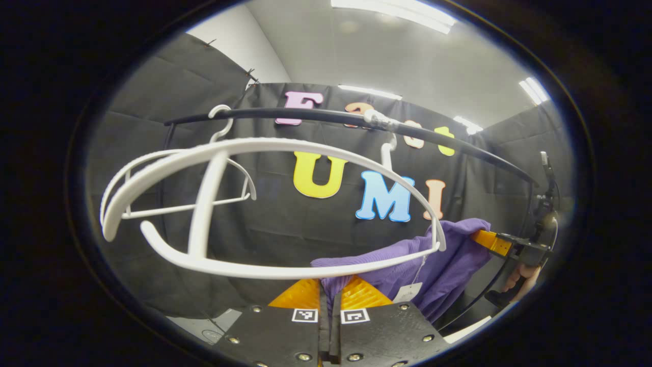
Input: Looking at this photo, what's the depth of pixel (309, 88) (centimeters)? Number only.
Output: 105.9
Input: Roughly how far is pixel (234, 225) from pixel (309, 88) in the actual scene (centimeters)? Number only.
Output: 122.1
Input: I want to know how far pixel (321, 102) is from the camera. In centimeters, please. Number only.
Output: 103.0
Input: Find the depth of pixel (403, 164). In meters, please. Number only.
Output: 0.919
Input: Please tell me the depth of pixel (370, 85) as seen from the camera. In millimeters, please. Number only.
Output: 2345
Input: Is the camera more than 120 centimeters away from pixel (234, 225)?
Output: no
